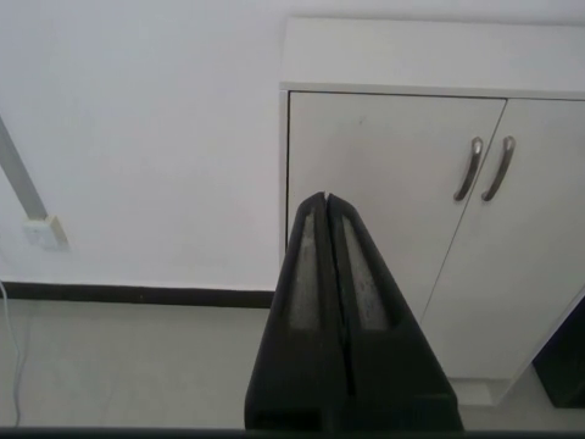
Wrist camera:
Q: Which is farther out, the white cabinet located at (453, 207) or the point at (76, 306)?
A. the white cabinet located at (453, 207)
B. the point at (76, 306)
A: B
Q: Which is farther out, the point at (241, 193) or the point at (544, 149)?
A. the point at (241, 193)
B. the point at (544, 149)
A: A
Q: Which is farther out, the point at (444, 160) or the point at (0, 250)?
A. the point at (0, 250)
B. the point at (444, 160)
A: A
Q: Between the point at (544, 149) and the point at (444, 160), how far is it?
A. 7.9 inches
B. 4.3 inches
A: B
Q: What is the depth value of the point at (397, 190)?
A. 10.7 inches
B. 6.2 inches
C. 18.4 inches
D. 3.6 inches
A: C
